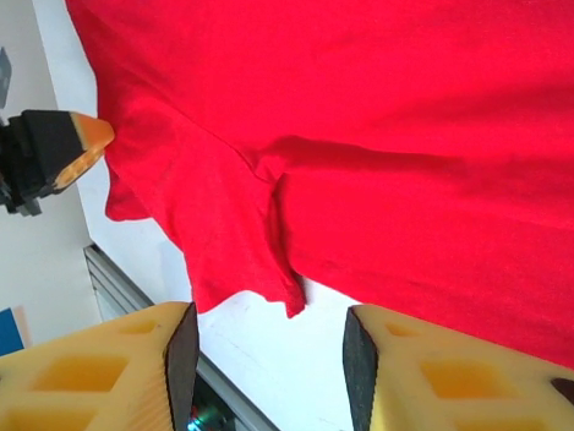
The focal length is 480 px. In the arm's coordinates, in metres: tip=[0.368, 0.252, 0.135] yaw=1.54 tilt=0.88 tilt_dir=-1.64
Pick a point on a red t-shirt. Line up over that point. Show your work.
Red t-shirt: pixel (426, 104)
Where the gripper would land: (536, 162)
Gap right in the picture: about -0.042 m
Gap up in the picture: about 0.010 m
Picture right, in the arm's axes = (cos(yaw), sin(yaw)) = (cos(1.54), sin(1.54)) = (0.031, 1.000)
Picture up, in the arm's axes = (-sin(yaw), cos(yaw)) = (-1.000, 0.031)
Move = gap right * picture right + gap up * picture up = -0.042 * (0.031, 1.000) + 0.010 * (-1.000, 0.031) = (-0.011, -0.042) m
New position = tip + move = (0.368, 0.252) + (-0.011, -0.042) = (0.357, 0.210) m
Length of the move = sqrt((-0.011)^2 + (-0.042)^2) = 0.043 m
Lined up before moving (within 0.02 m)? 0.043 >= 0.02, so no
